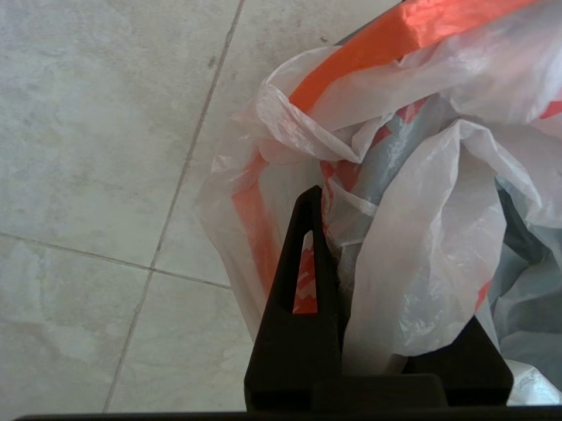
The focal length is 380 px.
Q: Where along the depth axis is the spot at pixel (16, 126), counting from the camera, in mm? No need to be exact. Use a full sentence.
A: Seen from the camera, the spot at pixel (16, 126) lies at a depth of 321 mm.
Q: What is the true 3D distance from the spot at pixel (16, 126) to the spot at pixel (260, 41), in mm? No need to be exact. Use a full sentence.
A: Measured point to point, the spot at pixel (16, 126) and the spot at pixel (260, 41) are 211 mm apart.
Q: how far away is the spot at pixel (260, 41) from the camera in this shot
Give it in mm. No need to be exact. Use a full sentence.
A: From the viewpoint of this photo, the spot at pixel (260, 41) is 344 mm away.
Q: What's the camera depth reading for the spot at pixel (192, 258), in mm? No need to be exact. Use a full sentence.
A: The spot at pixel (192, 258) lies at roughly 375 mm from the camera.
